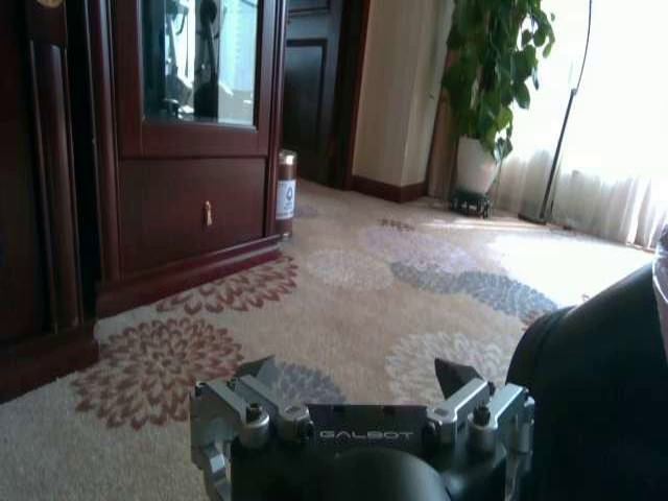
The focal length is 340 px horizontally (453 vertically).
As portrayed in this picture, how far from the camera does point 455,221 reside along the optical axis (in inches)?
88.40

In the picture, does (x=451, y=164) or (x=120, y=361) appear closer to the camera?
(x=120, y=361)

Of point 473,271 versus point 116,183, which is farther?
point 473,271

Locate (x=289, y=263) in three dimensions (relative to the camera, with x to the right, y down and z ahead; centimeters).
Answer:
(-17.5, 2.5, 120.2)

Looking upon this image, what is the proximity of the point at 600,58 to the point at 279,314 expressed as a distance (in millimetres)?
2933

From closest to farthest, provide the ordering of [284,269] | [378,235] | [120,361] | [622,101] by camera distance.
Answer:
[120,361] → [284,269] → [378,235] → [622,101]

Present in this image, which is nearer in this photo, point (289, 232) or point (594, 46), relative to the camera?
point (289, 232)

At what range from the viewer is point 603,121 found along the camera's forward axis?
2.561 meters

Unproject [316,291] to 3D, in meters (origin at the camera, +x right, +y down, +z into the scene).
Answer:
(-0.068, 0.086, 1.041)

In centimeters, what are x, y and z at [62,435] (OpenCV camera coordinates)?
(-41.3, 20.3, 50.2)

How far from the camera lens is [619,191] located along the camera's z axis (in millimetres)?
2535

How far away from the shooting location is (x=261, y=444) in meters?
0.112

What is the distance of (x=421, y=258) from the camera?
147.6 cm

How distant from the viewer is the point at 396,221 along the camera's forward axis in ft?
6.546

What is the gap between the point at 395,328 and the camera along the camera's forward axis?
0.929 m

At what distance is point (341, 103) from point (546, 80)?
169.2 centimetres

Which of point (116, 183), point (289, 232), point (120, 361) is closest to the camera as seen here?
point (120, 361)

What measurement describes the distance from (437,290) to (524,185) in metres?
2.168

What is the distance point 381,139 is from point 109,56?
78.83 inches

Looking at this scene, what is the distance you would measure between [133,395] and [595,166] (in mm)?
3186

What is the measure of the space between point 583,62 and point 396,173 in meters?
1.550

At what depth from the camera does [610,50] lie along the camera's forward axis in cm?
249.0

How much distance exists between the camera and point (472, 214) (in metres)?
2.529
